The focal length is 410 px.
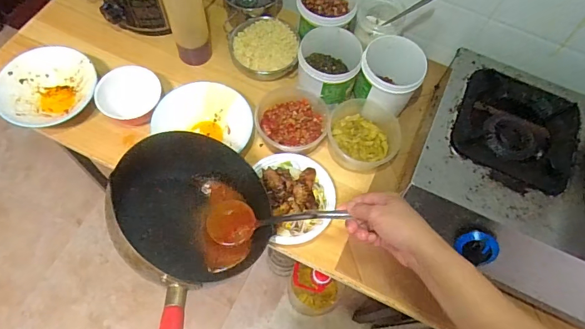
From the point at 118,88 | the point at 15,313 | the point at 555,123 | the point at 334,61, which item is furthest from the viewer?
the point at 15,313

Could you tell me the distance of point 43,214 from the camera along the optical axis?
1.377 m

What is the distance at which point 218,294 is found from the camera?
4.453 feet

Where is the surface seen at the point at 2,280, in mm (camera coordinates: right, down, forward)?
(-932, 373, 1310)

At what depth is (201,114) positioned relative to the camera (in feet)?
2.457

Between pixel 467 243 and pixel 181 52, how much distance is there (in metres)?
0.637

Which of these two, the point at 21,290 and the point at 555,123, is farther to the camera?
the point at 21,290

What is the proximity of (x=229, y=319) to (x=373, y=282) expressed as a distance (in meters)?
0.812

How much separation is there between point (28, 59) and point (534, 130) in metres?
0.906

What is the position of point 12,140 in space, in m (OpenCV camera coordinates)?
(-1.079, -0.093, 1.570)

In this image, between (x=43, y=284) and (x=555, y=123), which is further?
(x=43, y=284)

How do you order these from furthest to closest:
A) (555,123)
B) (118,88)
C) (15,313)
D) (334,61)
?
(15,313) > (334,61) > (118,88) > (555,123)

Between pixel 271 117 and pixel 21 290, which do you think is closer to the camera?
pixel 271 117

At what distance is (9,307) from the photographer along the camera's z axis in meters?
1.275

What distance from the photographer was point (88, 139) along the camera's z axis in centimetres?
75.2

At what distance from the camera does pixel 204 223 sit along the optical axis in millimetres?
611

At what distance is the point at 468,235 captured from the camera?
60.6cm

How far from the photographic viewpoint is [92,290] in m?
1.308

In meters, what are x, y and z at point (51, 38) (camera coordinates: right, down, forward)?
(-0.508, -0.266, 0.861)

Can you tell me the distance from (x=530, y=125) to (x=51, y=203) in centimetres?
141.7

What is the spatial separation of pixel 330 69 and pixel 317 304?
845 millimetres

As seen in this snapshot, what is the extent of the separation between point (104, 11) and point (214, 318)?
3.171ft

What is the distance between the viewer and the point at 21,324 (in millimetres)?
1235
